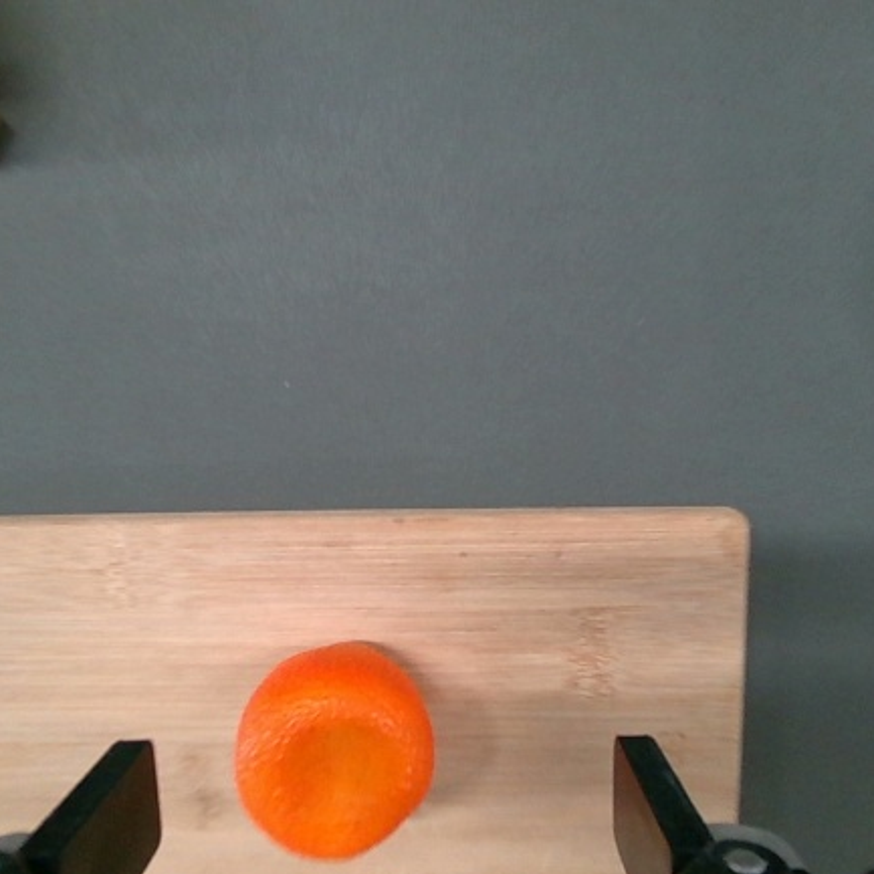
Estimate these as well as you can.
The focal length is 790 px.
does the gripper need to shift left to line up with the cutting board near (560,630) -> no
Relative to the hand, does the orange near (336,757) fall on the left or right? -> left
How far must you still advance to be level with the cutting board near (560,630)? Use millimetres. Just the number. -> 134
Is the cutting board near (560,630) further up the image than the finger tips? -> yes
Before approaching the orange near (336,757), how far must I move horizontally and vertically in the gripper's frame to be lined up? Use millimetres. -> left 24, down 34
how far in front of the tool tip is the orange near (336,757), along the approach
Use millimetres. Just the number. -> 92
